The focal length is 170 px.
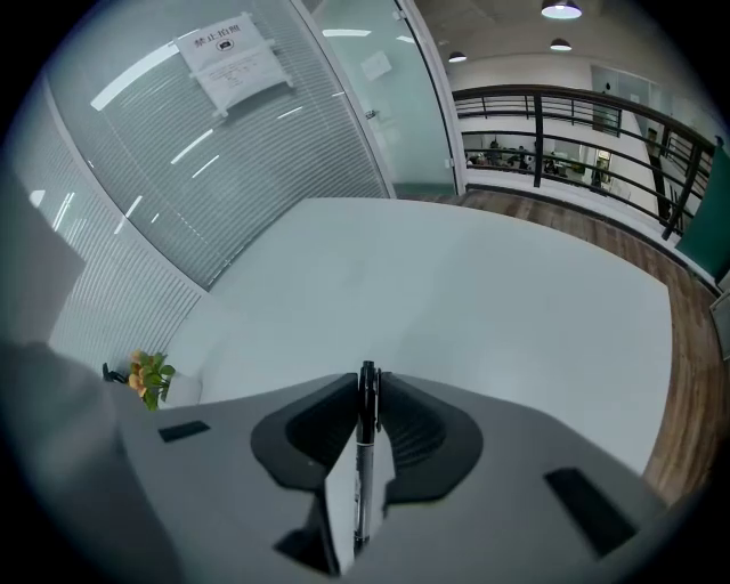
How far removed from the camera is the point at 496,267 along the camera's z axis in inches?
5.86

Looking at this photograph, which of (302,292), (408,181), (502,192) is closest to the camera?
(302,292)

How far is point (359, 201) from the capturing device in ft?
1.276

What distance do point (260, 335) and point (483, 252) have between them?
32.2 cm

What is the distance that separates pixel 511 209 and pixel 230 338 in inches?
66.96

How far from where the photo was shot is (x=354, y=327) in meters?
0.178

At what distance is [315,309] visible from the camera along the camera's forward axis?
0.220 m

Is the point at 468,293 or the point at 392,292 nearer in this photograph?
the point at 468,293

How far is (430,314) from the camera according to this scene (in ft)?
0.498

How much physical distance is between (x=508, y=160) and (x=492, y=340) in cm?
270.5

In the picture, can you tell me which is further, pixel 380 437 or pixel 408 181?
pixel 408 181

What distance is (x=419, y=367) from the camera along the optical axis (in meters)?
0.129

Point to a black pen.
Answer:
(362, 492)

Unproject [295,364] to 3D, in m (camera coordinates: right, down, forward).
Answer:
(-0.084, 0.086, 0.180)

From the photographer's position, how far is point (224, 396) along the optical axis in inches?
7.67

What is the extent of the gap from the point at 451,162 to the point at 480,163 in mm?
856

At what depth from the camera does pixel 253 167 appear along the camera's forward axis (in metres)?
0.531

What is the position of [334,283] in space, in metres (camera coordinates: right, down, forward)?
(-0.048, -0.008, 0.236)
